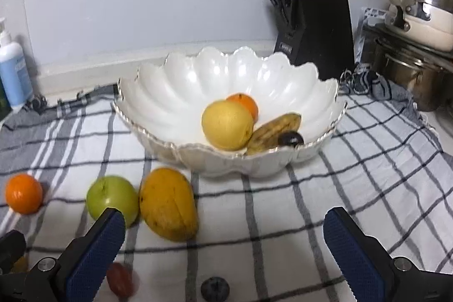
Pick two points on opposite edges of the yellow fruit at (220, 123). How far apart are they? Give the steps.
Actual size ≈ 5.8 cm
Edges: (201, 120), (253, 129)
Size in pixels = √((253 - 201)² + (129 - 120)²) = 53 px
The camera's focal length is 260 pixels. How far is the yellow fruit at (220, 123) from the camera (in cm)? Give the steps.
Depth = focal length × actual size / size in pixels = 260 × 5.8 / 53 = 28.5 cm
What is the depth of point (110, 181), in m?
0.205
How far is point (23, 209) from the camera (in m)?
0.199
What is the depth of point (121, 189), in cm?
20.2
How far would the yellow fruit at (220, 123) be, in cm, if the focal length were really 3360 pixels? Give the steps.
Depth = focal length × actual size / size in pixels = 3360 × 5.8 / 53 = 367.7 cm
